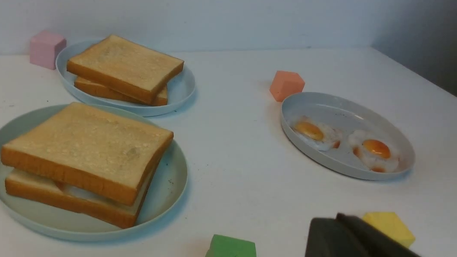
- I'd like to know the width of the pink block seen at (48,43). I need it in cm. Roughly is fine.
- The pink block seen at (48,43) is approximately 4 centimeters in width.
